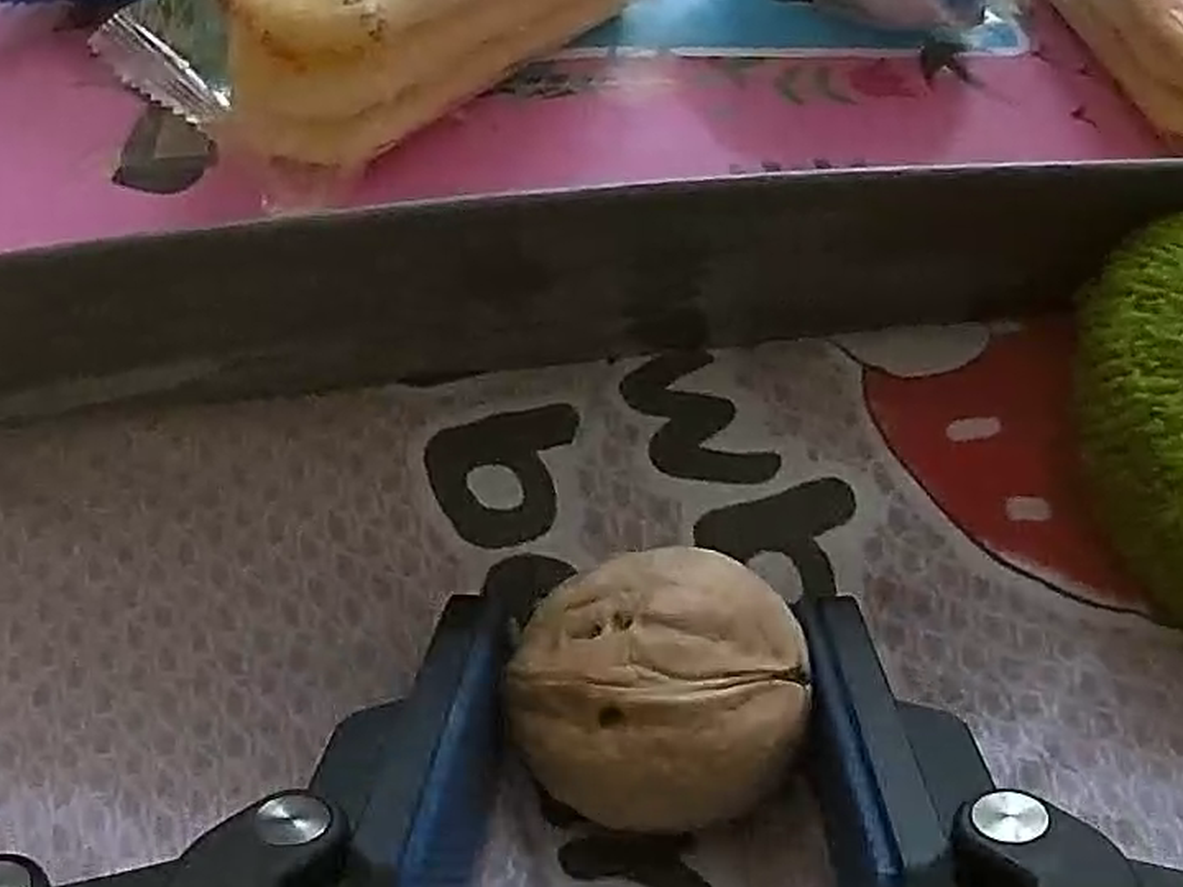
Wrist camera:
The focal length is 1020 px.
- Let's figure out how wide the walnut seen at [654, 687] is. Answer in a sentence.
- The real-world width of the walnut seen at [654, 687] is close to 0.032 m.
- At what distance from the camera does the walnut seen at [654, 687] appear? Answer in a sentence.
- The image puts the walnut seen at [654, 687] at a depth of 0.100 m.
